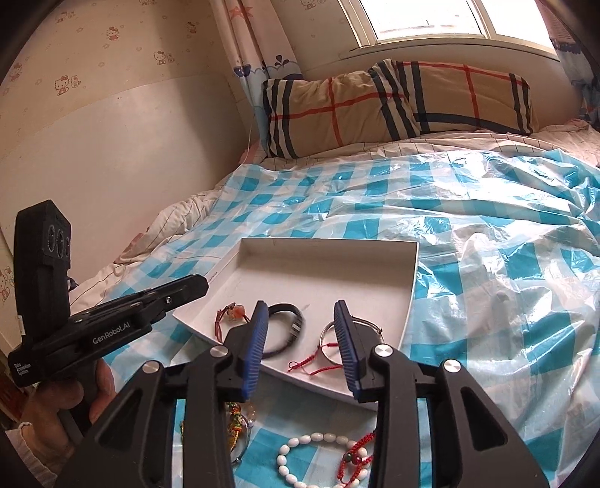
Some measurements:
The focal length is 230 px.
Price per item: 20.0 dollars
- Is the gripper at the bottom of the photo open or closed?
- It is open
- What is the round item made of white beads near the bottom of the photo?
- Bracelet
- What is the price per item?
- The price per item is 20.0 dollars.
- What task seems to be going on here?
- Sorting bracelets into a box
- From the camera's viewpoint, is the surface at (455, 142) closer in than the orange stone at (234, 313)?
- Nope
